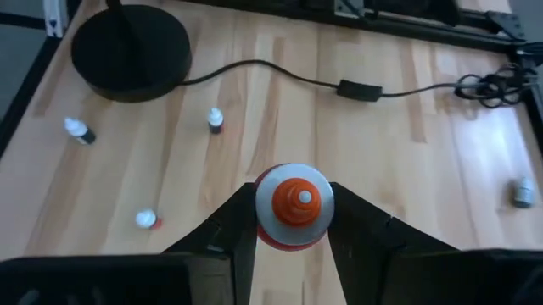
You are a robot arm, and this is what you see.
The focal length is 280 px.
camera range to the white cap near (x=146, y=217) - 0.278m.
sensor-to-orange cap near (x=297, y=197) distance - 0.085m.
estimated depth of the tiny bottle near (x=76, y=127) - 0.306m.
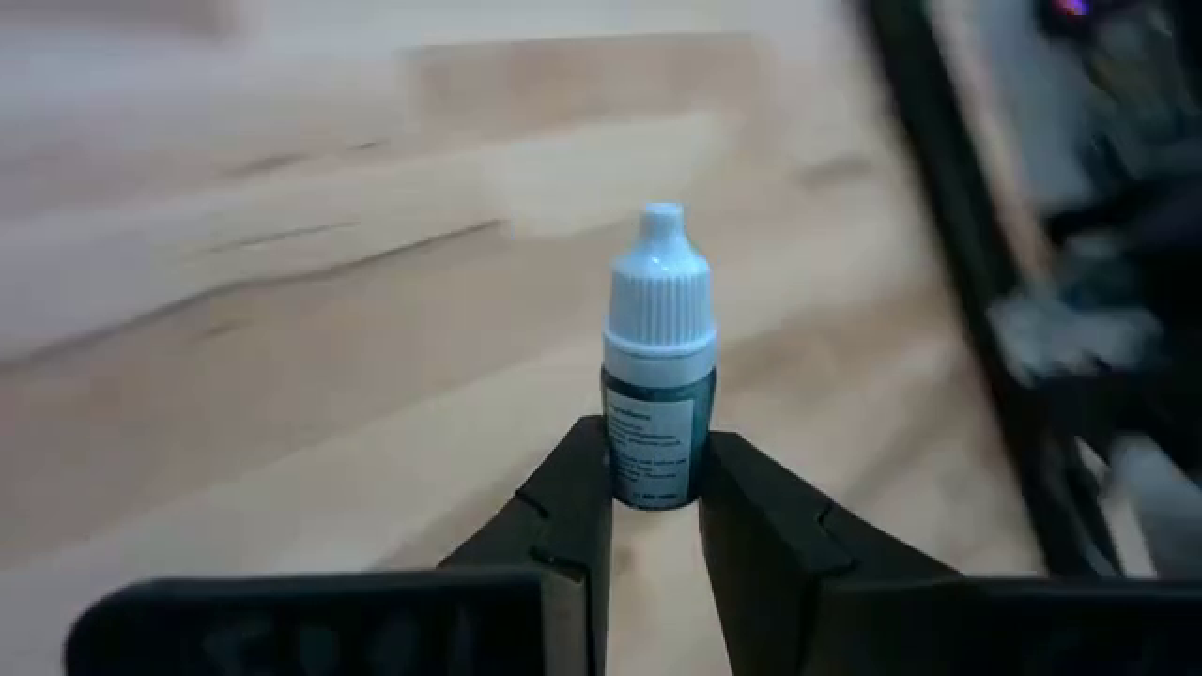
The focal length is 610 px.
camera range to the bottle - 0.085m.
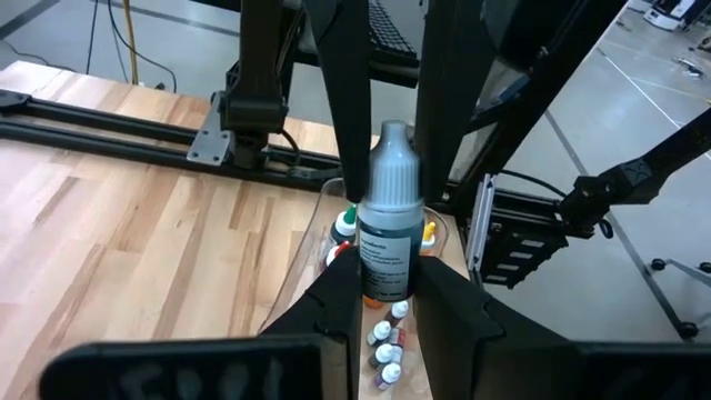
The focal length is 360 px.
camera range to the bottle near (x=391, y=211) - 0.085m.
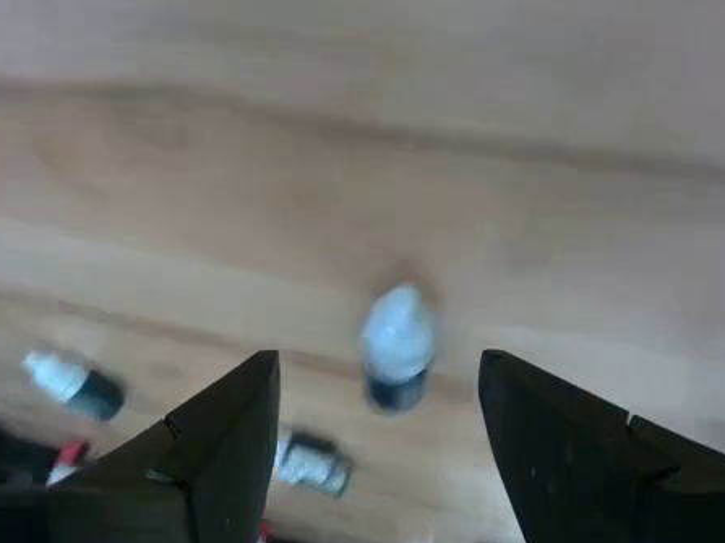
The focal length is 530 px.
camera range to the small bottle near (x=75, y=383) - 0.241m.
